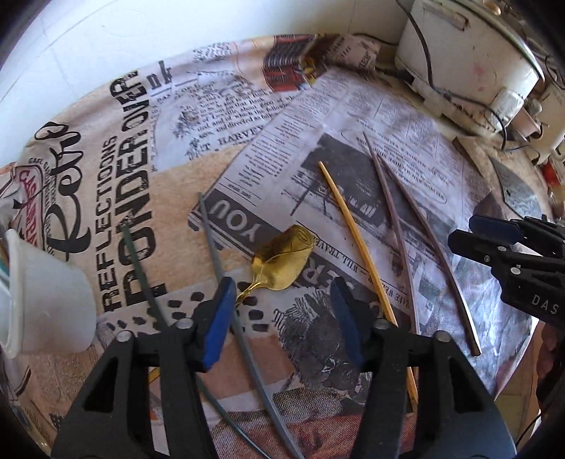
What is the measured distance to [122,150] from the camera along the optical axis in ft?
0.606

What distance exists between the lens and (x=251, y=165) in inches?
7.10

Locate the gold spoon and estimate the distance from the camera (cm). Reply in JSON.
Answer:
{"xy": [280, 259], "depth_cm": 13.7}

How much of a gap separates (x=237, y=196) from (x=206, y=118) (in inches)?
4.28

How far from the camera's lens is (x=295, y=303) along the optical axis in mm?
140

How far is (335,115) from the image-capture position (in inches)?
8.43

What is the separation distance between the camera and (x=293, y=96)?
0.728ft

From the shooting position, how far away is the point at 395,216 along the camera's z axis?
16.8 cm

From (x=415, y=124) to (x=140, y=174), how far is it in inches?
12.87

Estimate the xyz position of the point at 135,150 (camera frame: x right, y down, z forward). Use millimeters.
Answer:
(-160, -83, 184)

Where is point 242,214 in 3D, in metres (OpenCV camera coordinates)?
(-0.031, -0.010, 0.162)

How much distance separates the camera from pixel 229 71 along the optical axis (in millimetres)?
243

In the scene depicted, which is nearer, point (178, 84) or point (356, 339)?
point (356, 339)

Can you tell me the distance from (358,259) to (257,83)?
240mm

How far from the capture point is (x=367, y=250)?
15.2 centimetres

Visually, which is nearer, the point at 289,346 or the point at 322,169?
the point at 289,346

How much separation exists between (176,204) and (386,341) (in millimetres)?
171

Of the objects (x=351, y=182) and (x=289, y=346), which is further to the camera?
(x=351, y=182)
